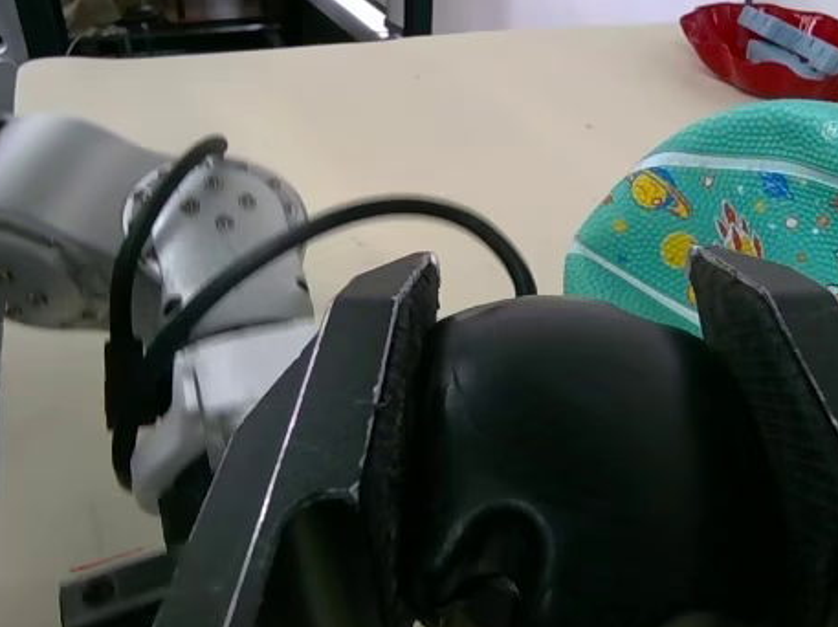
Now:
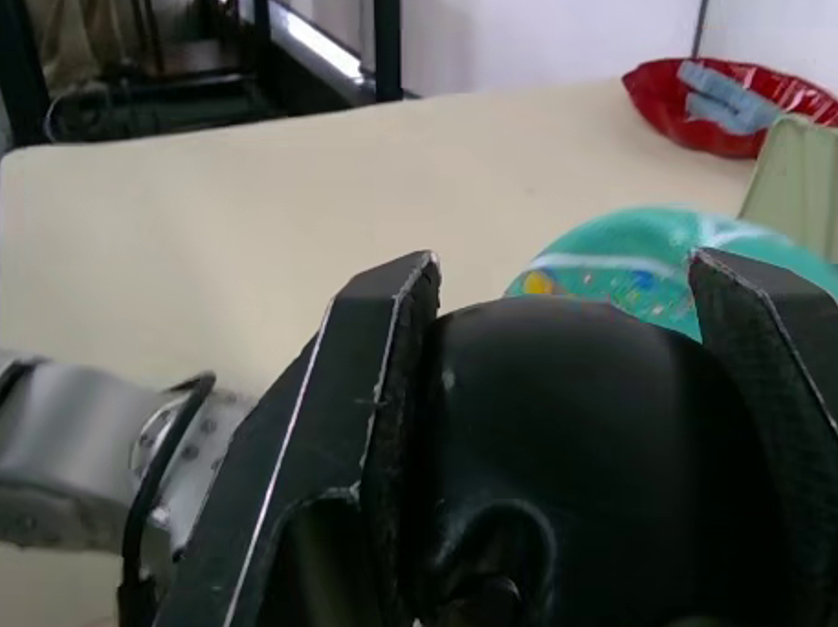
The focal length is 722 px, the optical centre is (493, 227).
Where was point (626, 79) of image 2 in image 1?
[683, 21]
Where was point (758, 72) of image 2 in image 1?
[823, 21]
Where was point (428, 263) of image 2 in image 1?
on the gripper
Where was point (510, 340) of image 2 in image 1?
on the gripper
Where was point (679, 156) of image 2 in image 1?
[744, 98]
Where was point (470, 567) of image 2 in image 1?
on the gripper
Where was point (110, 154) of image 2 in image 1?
[133, 71]
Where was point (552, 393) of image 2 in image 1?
on the gripper
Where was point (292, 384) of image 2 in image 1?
on the gripper
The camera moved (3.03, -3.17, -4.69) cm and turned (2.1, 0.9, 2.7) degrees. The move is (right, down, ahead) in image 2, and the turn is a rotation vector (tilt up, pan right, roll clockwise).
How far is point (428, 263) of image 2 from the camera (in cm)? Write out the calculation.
Match in image 1: it moves with the camera, so can't triangulate
Depth by eye ≈ 8.9 cm
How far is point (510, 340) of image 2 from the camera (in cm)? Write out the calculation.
Match in image 1: it moves with the camera, so can't triangulate
Depth by eye ≈ 7.8 cm
